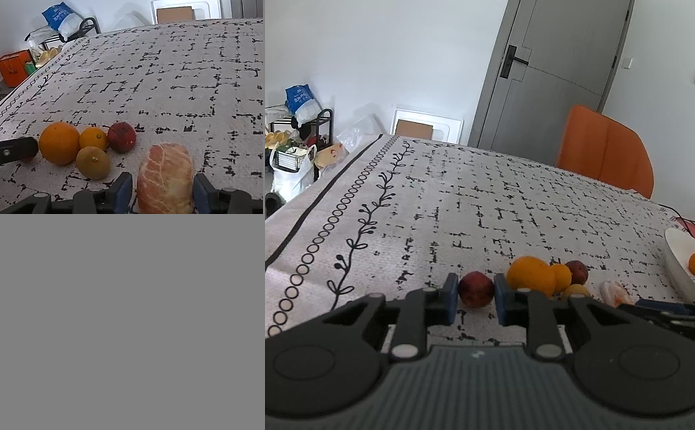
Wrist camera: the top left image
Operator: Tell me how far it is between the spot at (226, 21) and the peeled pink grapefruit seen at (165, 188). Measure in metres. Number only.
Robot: 0.377
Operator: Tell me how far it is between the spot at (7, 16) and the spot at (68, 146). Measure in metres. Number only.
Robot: 2.431
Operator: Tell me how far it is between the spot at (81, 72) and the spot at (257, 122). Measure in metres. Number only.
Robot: 0.272
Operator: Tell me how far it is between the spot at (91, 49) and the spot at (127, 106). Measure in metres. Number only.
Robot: 0.237
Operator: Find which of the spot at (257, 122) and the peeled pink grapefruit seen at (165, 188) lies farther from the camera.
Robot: spot at (257, 122)
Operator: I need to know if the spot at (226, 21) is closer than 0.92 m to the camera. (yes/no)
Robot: yes
